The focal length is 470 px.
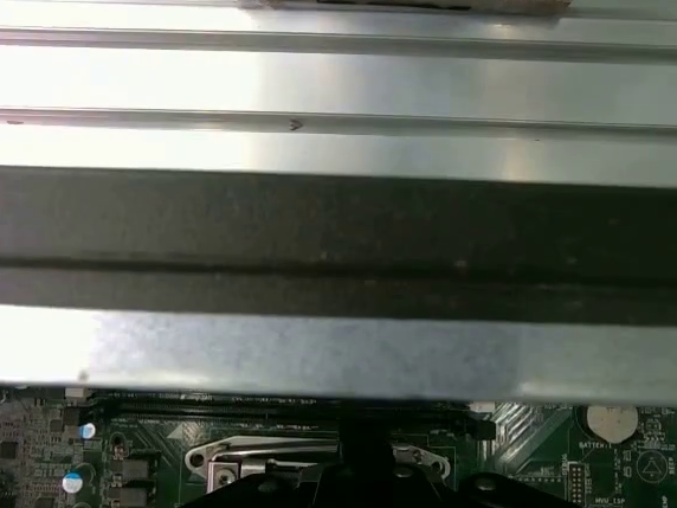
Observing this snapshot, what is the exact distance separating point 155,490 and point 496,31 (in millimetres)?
251

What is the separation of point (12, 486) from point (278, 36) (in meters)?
0.223

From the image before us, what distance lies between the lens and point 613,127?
0.219 m

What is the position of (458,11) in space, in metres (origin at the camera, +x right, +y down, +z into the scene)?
(0.058, -0.116, 0.226)

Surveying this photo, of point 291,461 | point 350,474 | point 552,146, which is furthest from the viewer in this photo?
point 552,146

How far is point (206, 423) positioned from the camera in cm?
18.2

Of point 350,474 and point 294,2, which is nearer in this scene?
point 350,474

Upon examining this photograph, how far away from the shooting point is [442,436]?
0.183m

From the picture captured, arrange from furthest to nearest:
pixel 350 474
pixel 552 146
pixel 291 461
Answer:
pixel 552 146, pixel 291 461, pixel 350 474

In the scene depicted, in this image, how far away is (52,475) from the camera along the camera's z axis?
0.587ft

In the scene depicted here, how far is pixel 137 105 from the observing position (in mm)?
220

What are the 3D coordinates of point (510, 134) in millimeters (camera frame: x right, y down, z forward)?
(80, -56, 220)

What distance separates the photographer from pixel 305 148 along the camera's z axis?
0.220 meters

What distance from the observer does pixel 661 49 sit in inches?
8.81

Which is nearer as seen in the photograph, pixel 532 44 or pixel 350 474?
pixel 350 474

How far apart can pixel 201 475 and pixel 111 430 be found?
1.56 inches

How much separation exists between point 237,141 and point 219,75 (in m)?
0.033

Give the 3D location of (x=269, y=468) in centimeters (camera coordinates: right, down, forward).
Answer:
(-2.6, 8.1, 17.6)

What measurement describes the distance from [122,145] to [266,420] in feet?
0.467

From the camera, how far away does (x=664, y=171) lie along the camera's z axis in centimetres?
21.7

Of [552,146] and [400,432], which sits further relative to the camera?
[552,146]

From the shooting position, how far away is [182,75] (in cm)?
22.2

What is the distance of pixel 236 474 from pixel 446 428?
0.083m
